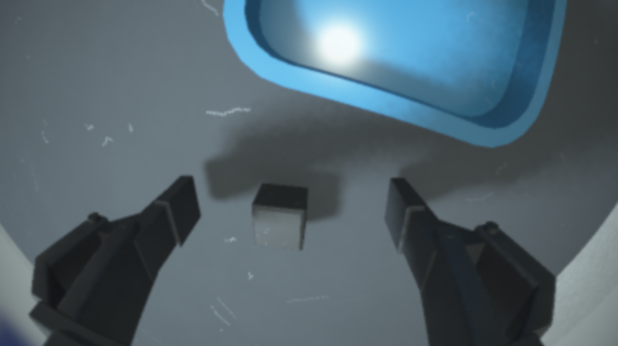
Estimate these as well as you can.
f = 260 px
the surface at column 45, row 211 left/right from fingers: 0.218m left
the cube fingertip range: 0.012m
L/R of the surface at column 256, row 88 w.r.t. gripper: left
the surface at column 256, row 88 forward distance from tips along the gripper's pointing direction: 0.007m
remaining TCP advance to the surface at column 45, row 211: 0.021m
